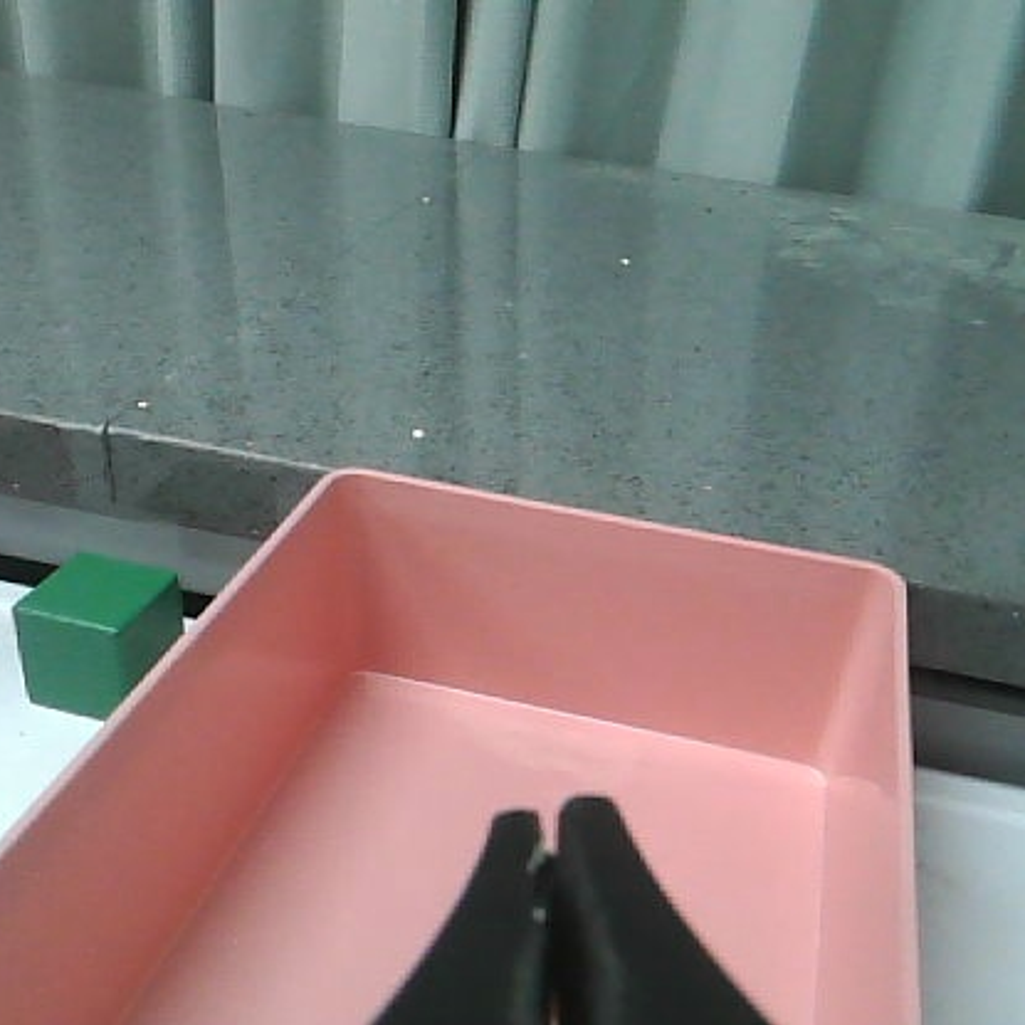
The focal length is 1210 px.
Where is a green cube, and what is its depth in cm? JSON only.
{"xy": [100, 618], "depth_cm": 49.7}
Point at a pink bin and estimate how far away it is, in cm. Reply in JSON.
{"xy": [430, 660], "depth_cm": 54.5}
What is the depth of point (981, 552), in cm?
51.7
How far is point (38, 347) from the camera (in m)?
0.61
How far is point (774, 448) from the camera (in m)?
0.59
